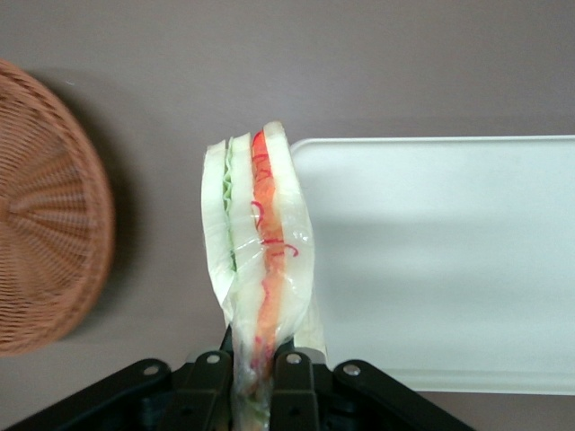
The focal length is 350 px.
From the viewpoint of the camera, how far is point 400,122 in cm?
33.5

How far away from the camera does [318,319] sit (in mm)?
160

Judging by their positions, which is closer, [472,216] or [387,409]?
[387,409]

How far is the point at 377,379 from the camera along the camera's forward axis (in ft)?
0.342

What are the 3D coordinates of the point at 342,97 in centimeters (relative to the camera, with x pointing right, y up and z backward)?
(5.1, 11.8, -33.4)

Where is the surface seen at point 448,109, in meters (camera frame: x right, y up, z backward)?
(0.151, 0.106, -0.330)

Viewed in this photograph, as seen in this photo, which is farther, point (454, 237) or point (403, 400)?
point (454, 237)

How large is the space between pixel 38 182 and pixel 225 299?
0.319 m

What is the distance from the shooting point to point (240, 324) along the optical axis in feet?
0.434

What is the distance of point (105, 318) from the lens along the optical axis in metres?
0.389

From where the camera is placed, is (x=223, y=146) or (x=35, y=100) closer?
(x=223, y=146)

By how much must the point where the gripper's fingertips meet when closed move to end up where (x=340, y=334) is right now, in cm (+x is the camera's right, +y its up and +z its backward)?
(6.6, -7.0, -21.0)

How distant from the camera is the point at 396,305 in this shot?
364 millimetres

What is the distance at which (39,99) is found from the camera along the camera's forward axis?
29.4 centimetres

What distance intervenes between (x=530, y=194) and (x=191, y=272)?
35.0cm

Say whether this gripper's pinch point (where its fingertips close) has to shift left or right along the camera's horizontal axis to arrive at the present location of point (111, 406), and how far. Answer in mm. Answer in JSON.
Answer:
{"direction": "left", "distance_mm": 36}

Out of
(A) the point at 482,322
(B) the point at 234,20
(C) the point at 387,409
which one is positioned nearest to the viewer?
(C) the point at 387,409

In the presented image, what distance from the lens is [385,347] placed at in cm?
37.2

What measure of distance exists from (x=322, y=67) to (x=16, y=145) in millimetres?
313

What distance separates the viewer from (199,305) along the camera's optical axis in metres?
0.380

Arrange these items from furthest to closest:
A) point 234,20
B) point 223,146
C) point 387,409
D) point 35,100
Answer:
point 234,20, point 35,100, point 223,146, point 387,409

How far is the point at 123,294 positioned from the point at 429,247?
330mm

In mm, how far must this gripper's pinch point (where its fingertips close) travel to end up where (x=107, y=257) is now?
219

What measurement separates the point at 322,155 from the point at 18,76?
272mm

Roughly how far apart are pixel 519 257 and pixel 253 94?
31.0 centimetres

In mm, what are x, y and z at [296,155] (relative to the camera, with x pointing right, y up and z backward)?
(6, 63, -342)

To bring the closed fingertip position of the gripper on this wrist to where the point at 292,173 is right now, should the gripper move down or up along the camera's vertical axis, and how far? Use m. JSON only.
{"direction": "up", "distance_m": 0.074}
